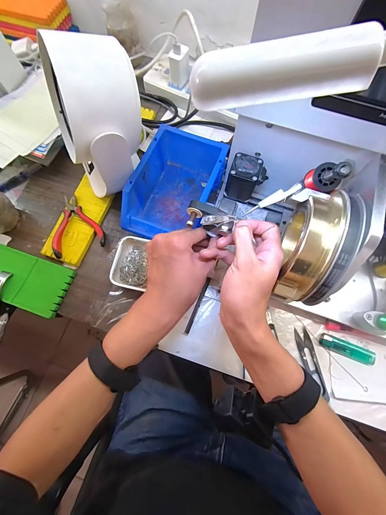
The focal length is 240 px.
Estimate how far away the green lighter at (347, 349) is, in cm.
36.5
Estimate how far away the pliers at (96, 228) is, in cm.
41.5
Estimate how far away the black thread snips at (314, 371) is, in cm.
35.9
